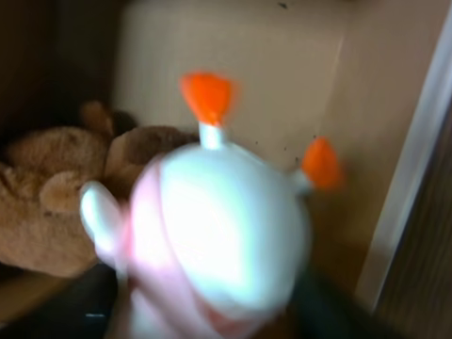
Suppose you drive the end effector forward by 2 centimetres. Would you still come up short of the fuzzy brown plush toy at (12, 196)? yes
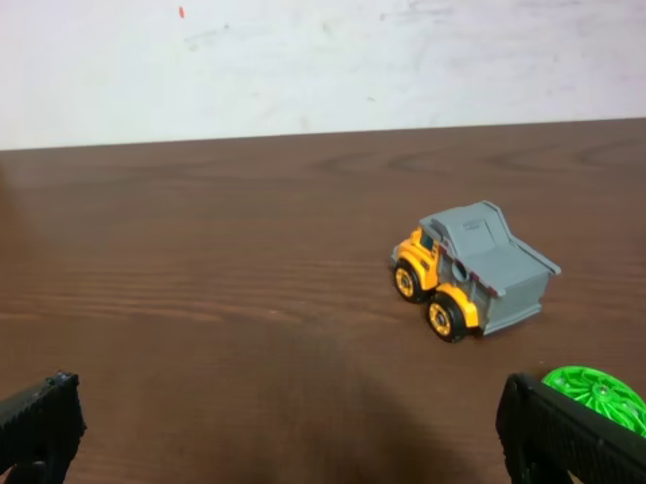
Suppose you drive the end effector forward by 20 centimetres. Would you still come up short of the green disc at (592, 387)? no
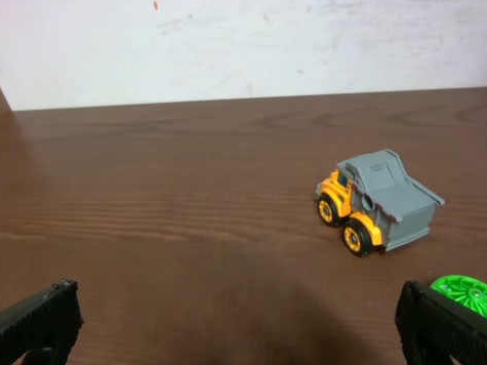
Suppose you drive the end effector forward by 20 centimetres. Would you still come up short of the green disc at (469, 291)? no
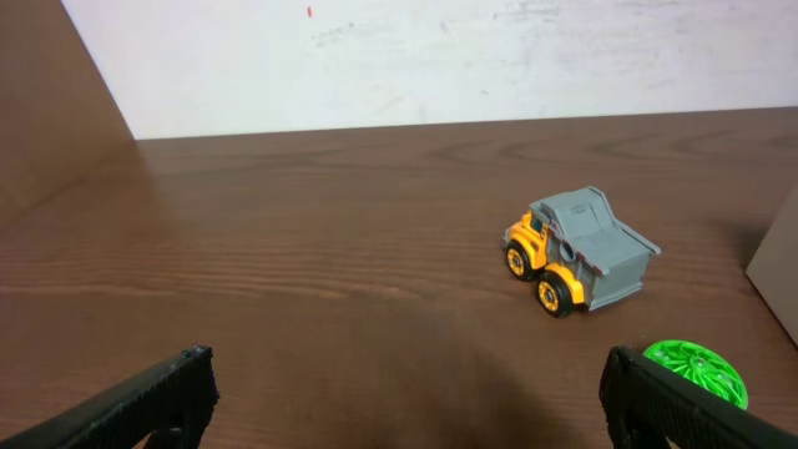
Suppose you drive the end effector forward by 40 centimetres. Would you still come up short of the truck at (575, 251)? no
